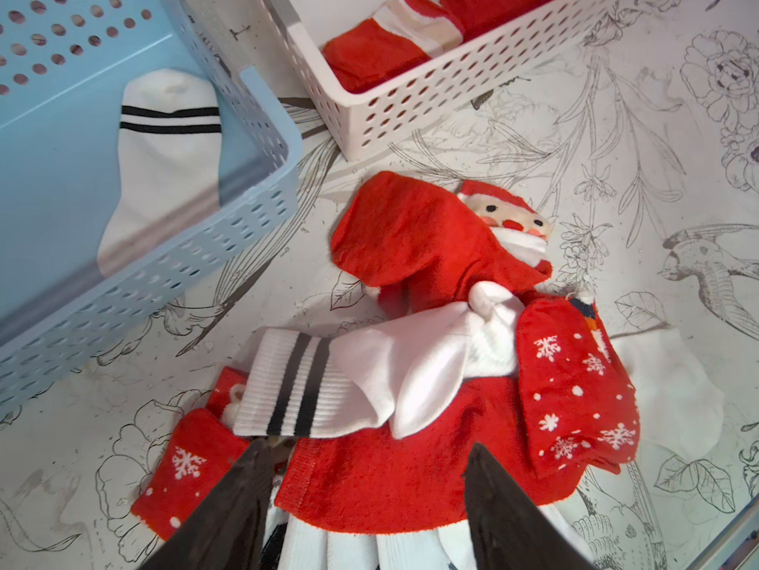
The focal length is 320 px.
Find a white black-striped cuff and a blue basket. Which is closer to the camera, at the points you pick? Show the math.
White black-striped cuff: pixel (301, 400), depth ≈ 19.9 cm
Blue basket: pixel (32, 66), depth ≈ 24.0 cm
Compare the depths: 19.9 < 24.0
Closer to the camera: white black-striped cuff
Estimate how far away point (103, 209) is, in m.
0.25
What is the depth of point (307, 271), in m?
0.26
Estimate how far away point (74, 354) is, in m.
0.21
